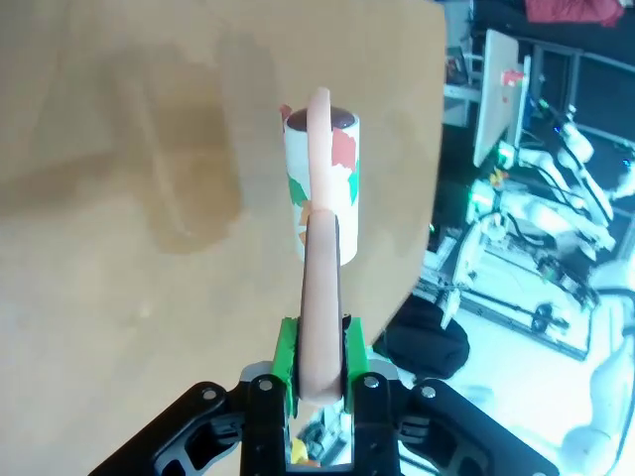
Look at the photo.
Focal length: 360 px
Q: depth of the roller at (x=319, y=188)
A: 17.9 cm.
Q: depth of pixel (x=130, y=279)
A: 20.5 cm.
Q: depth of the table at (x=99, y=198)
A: 17.3 cm.
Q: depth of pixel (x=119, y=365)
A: 21.2 cm.
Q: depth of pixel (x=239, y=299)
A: 30.2 cm.
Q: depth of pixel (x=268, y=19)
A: 22.6 cm.
